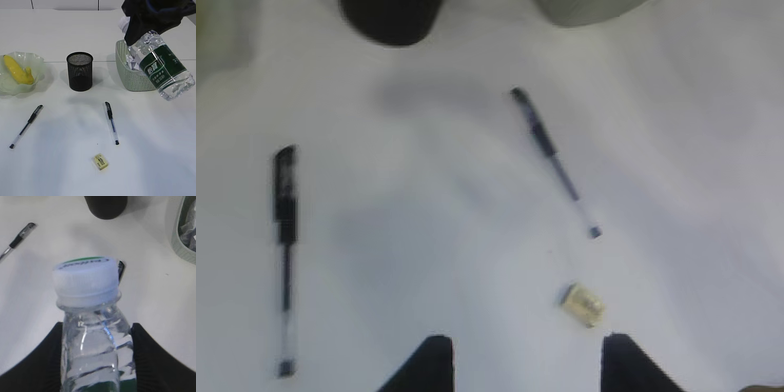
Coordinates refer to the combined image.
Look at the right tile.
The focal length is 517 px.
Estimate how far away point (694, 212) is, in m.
0.51
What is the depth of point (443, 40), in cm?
44.7
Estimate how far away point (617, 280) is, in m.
0.45
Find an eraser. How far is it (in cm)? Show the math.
Location: (583, 304)
Edge pixels: (566, 292), (600, 319)
Size in the image = √((600 − 566)² + (319 − 292)²) = 43 px
Actual size ≈ 3.7 cm
Depth = focal length × actual size ÷ size in the image = 517 × 3.7 ÷ 43 = 44.5 cm
